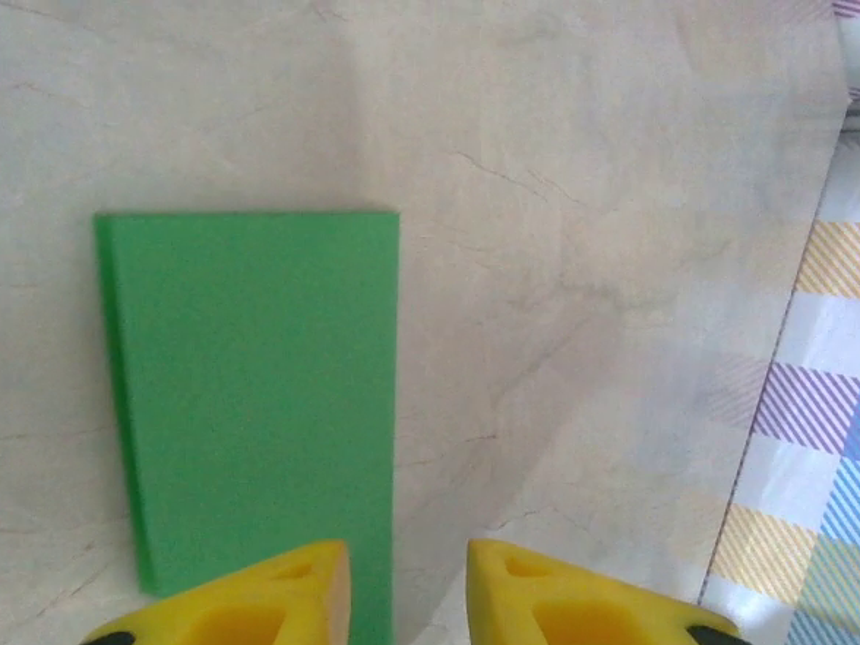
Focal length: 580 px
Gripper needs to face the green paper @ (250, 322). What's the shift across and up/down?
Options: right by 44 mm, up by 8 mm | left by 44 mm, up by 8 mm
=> left by 44 mm, up by 8 mm
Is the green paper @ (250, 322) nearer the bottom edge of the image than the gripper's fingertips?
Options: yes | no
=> no
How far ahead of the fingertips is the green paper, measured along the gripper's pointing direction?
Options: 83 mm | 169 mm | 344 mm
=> 83 mm
